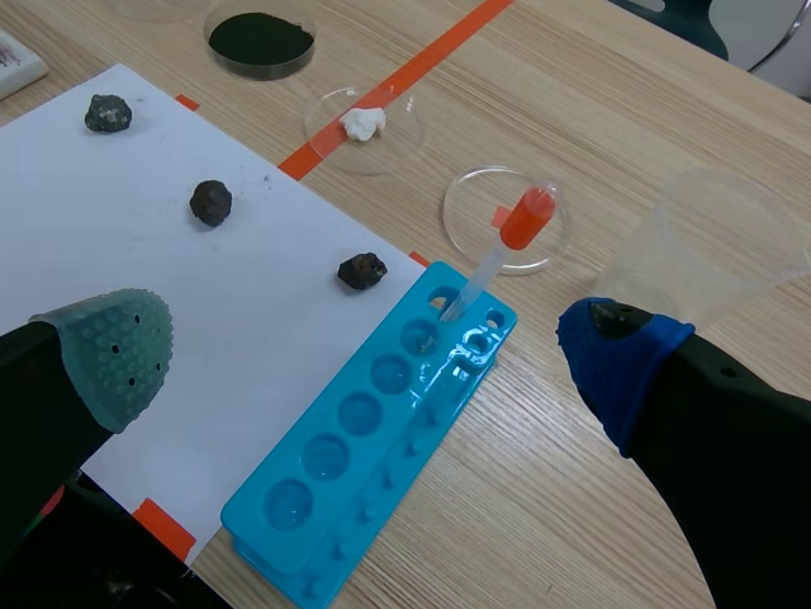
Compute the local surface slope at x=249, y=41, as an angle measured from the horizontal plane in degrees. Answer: around 4°
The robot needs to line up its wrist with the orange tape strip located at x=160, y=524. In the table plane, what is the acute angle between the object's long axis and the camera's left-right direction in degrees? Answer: around 36°
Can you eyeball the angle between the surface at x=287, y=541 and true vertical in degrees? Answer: around 85°
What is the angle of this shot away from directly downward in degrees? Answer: around 27°
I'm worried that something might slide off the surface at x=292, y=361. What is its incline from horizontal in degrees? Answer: around 1°
